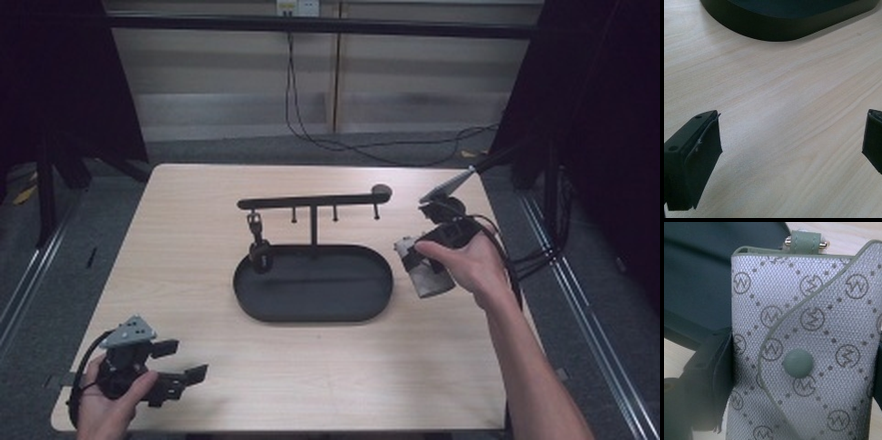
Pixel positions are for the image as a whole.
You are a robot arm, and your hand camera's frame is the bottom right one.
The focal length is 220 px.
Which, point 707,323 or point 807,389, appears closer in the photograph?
point 807,389

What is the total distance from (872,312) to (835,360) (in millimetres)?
20

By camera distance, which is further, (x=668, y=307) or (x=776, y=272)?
(x=668, y=307)

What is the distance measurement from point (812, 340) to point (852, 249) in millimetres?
158

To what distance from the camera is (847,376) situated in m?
0.077

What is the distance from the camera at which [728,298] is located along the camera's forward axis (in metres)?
0.225

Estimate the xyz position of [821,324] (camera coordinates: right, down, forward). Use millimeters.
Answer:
(16, -2, 75)

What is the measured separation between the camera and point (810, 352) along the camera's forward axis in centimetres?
7.8

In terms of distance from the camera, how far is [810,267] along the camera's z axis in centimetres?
7.4

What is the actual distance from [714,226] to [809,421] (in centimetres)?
21.4

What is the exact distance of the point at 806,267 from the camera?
0.074 meters

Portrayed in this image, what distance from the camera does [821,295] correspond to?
0.241 ft

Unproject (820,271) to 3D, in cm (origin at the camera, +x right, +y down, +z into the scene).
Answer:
(1.6, -2.0, 7.3)

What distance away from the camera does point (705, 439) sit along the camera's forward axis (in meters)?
0.236

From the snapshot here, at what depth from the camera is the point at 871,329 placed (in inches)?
2.96

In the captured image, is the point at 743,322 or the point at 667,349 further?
the point at 667,349

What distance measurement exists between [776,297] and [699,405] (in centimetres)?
4.3

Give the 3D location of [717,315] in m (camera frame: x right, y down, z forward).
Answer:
(-0.056, -0.016, 0.229)

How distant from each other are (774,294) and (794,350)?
21 mm

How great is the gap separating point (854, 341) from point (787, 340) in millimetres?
23

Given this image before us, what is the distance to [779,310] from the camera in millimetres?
77
